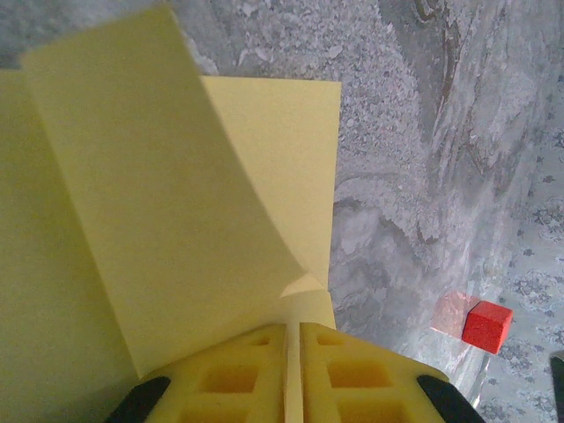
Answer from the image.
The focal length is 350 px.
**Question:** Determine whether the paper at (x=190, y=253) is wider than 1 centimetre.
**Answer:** Yes.

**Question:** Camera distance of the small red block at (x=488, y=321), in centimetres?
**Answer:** It's 31.3 centimetres away.

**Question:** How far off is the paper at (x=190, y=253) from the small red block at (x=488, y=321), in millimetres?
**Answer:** approx 332 millimetres

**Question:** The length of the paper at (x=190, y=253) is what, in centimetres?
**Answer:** Around 5.9 centimetres long.

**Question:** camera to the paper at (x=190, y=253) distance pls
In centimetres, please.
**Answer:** It's roughly 6.7 centimetres from the lens.

